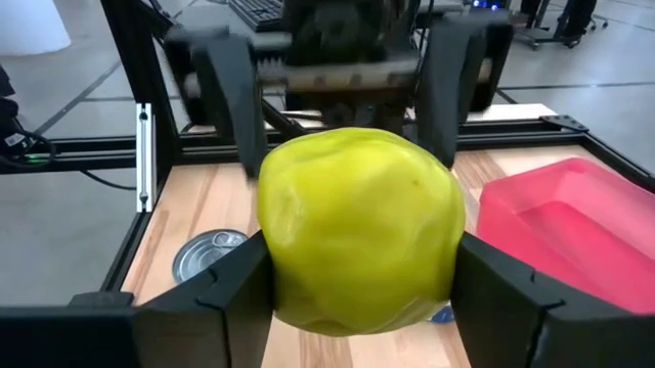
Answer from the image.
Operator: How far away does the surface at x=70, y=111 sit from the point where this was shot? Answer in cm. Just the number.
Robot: 248.3
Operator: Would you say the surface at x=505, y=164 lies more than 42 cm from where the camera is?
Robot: yes
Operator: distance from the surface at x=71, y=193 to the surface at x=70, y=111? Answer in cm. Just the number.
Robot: 115.8
